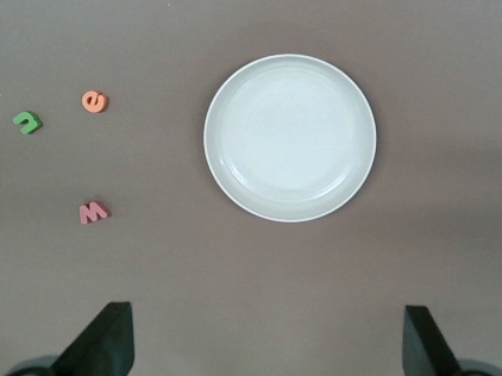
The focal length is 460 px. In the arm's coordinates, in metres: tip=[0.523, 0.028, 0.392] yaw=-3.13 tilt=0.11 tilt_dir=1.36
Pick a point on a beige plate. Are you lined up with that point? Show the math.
Beige plate: pixel (289, 137)
Going straight down, the gripper lands at: (297, 125)
Gap right in the image ≈ -0.010 m
Gap up in the image ≈ -0.014 m
Image right, in the arm's axes = (cos(yaw), sin(yaw)) = (cos(-3.13), sin(-3.13)) = (-1.000, -0.012)
Image up, in the arm's axes = (-sin(yaw), cos(yaw)) = (0.012, -1.000)
Move = gap right · image right + gap up · image up = -0.010 · (-1.000, -0.012) + (-0.014) · (0.012, -1.000) = (0.010, 0.014) m
New position = tip + move = (0.523, 0.028) + (0.010, 0.014) = (0.533, 0.042) m
Length of the move = √(0.010² + 0.014²) = 0.017 m
Lined up (within 0.02 m)? 0.017 < 0.02, so yes
